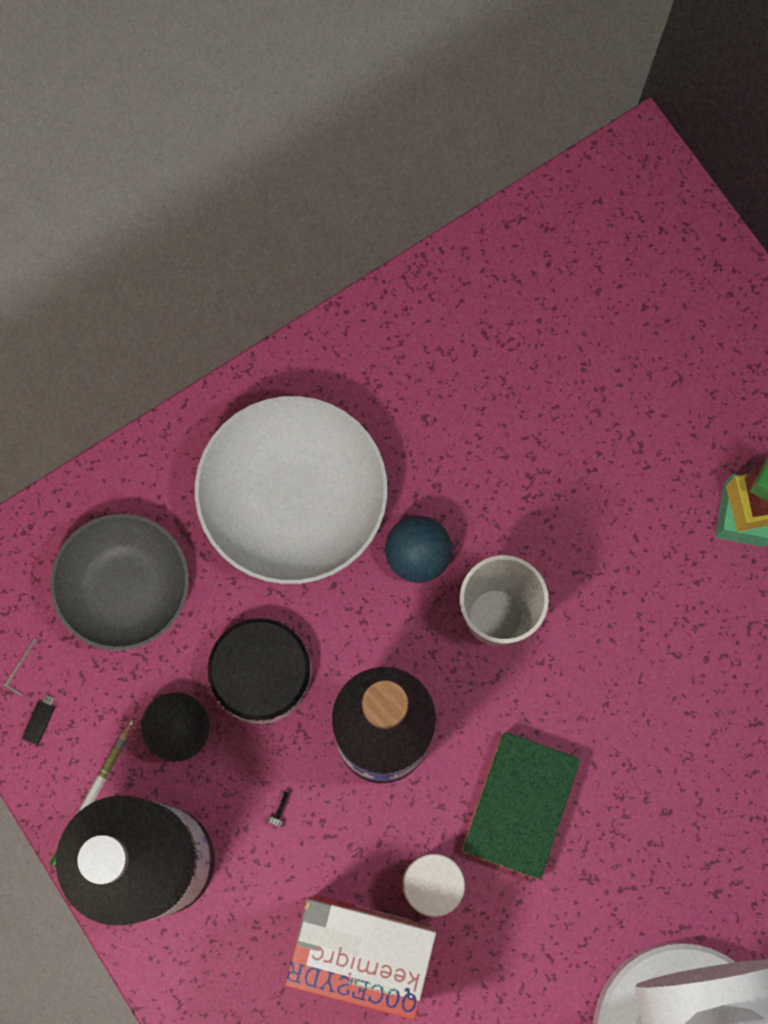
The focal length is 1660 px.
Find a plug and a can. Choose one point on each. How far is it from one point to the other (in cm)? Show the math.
Plug: pixel (39, 720), depth ≈ 138.7 cm
Can: pixel (259, 670), depth ≈ 136.8 cm
Offset across the image ≈ 19.0 cm
Depth offset = 138.7 - 136.8 = 1.9 cm
Total distance = √(offset across the image² + depth offset²) = √(19.0² + 1.9²) = 19.1 cm
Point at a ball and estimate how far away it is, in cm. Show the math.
Location: (418, 549)
Edge pixels: (385, 549), (451, 549)
Size in pixels = 451 - 385 = 66 px
Physical size ≈ 5.5 cm
Distance from the camera = focal length · physical size / size in pixels = 1660 · 5.5 / 66 = 138.3 cm
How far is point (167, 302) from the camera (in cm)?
222.8
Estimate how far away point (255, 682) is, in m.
1.366
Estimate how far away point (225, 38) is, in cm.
230.9
